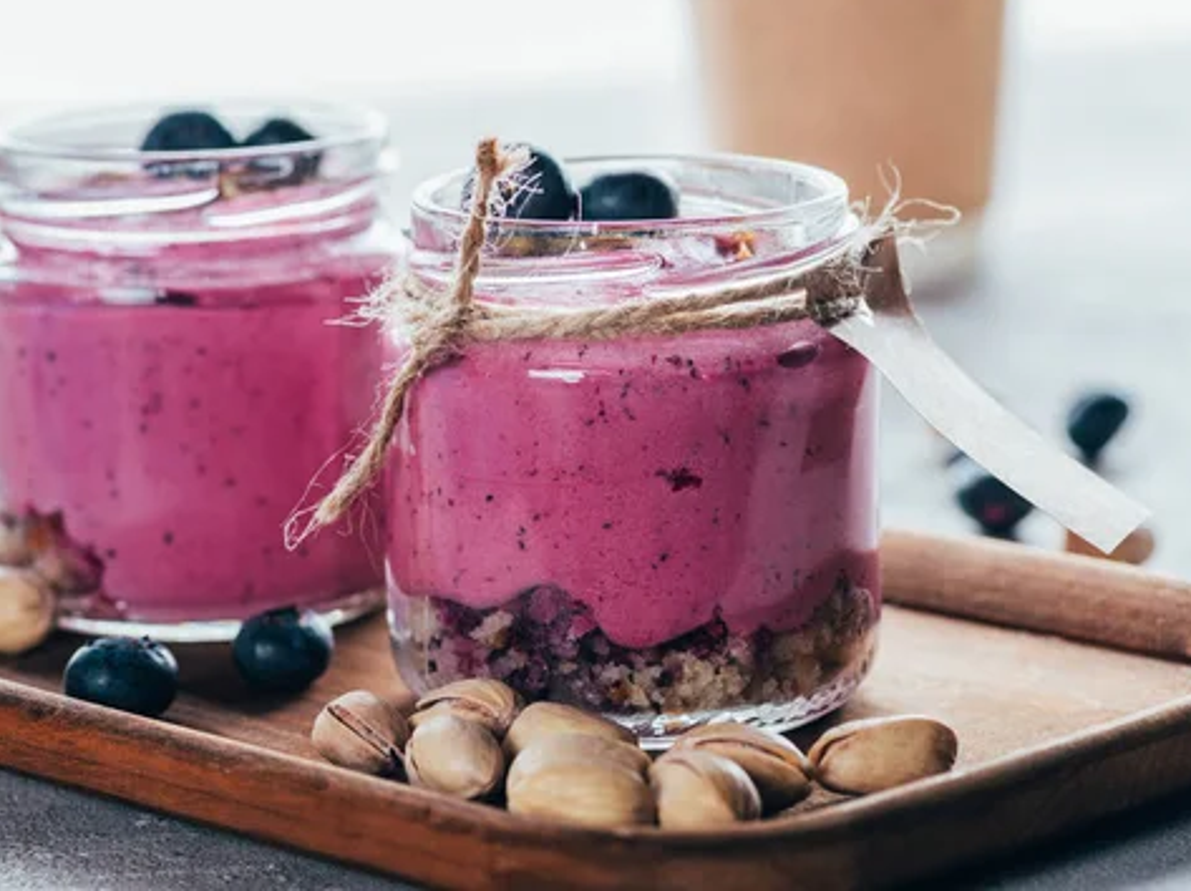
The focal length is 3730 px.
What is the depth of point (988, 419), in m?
0.498
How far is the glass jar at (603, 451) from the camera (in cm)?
48.9
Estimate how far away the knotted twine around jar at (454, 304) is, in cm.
49.0
